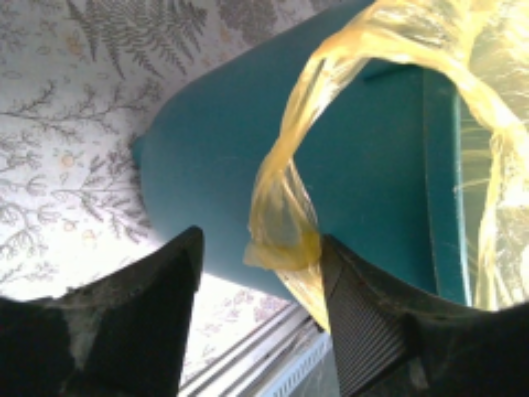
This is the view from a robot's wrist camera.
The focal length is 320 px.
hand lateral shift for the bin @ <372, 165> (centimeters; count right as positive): 4.3
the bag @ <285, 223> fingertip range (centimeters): 1.5
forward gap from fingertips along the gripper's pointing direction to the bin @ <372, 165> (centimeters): 0.7
